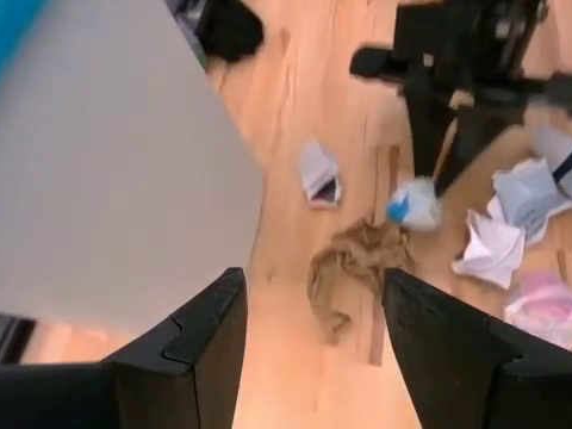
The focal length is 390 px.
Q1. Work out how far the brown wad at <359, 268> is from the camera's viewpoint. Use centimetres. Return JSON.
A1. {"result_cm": 32.0}

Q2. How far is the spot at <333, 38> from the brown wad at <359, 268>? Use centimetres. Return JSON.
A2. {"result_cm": 28.3}

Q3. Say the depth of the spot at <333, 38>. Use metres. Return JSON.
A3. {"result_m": 0.452}

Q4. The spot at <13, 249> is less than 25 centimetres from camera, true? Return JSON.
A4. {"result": true}

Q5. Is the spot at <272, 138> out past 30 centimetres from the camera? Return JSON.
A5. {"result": true}

